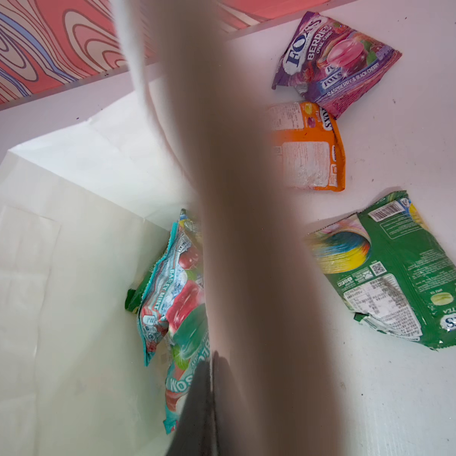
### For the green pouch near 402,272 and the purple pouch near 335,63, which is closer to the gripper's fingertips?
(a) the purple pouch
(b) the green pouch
b

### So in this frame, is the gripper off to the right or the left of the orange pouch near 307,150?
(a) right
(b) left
b

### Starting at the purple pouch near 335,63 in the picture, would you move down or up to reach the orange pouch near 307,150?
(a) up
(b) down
b

